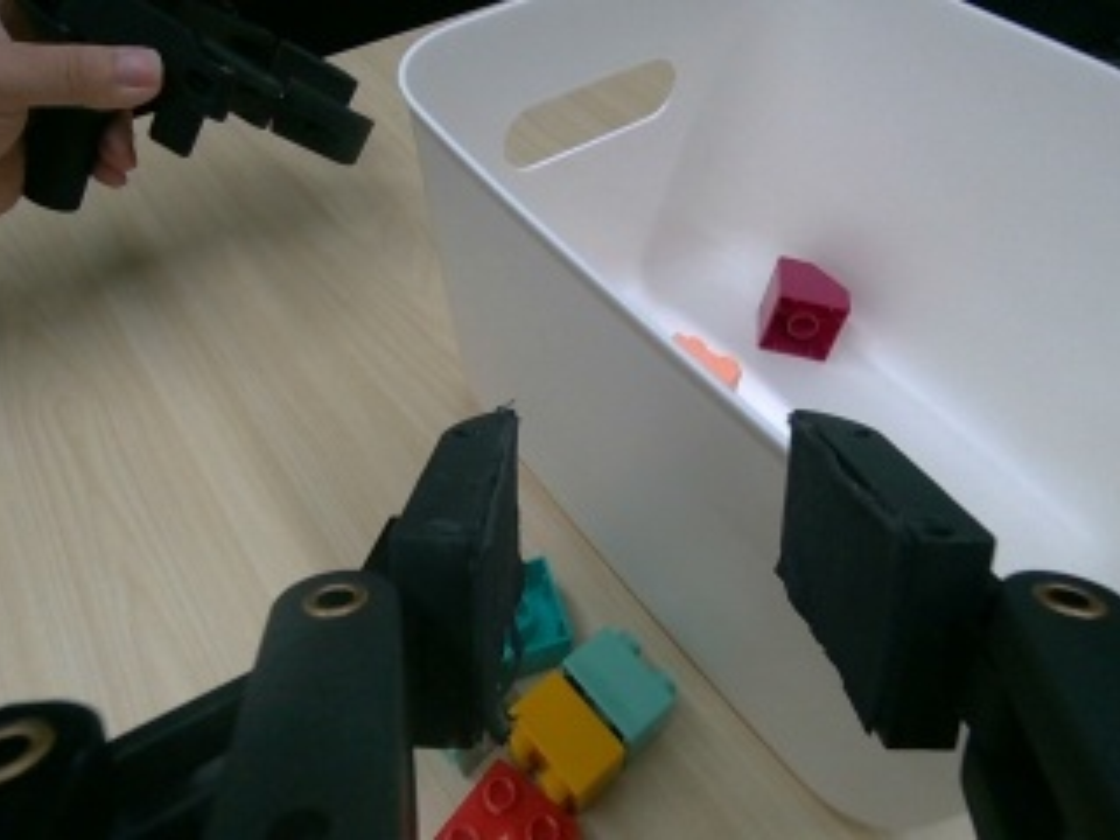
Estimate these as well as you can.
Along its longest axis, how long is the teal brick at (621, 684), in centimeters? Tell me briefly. The longest side of the teal brick at (621, 684) is approximately 3.1cm.
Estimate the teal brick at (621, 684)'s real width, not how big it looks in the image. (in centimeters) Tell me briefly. Measured across, the teal brick at (621, 684) comes to 2.1cm.
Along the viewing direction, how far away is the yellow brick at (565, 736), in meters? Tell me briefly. In this image, the depth of the yellow brick at (565, 736) is roughly 0.219m.
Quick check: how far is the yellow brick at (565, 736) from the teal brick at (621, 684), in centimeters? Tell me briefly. From the yellow brick at (565, 736) to the teal brick at (621, 684) it is 2.3cm.
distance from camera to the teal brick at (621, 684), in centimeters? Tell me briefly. The range from the camera to the teal brick at (621, 684) is 23.0cm.
